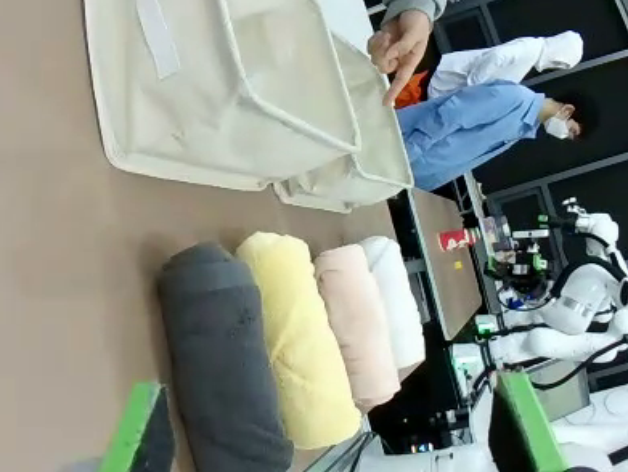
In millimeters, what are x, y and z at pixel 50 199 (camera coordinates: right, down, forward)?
(-185, -25, 381)

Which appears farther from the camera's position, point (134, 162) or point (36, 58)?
point (134, 162)

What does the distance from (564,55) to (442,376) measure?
189.8cm

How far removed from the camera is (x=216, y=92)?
424 millimetres

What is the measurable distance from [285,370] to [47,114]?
322mm

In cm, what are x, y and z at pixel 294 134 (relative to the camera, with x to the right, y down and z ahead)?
(-1.7, -9.0, 51.1)

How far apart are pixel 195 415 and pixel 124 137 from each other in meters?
0.23

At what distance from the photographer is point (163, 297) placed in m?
0.45

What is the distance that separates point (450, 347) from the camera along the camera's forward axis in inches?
79.25

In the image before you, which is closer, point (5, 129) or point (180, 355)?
point (5, 129)

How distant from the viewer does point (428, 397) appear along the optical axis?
1.96 m

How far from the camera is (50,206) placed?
38.0 centimetres

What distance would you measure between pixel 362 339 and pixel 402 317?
22.0 centimetres

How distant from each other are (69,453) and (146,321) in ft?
0.44

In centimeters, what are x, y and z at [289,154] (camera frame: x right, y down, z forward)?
(-2.4, -8.0, 57.1)

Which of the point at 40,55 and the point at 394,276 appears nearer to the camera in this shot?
the point at 40,55

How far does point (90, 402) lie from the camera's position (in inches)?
14.33

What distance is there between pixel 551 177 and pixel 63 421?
417.8cm

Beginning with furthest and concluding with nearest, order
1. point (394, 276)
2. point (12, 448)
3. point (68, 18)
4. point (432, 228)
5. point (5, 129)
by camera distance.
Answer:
point (432, 228)
point (394, 276)
point (68, 18)
point (5, 129)
point (12, 448)

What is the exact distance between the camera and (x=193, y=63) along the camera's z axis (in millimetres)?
427

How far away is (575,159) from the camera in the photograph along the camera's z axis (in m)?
3.95

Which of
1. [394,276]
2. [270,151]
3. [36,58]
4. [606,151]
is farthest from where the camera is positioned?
[606,151]

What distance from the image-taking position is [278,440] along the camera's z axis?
17.23 inches
